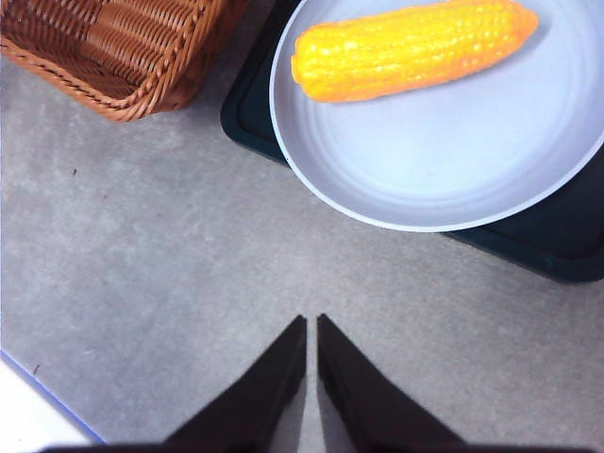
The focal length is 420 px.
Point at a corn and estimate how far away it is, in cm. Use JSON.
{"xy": [415, 49], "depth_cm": 23.7}
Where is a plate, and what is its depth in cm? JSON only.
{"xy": [444, 159], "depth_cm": 25.5}
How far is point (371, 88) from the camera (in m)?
0.254
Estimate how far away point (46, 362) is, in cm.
32.5
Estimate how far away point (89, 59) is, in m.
0.365
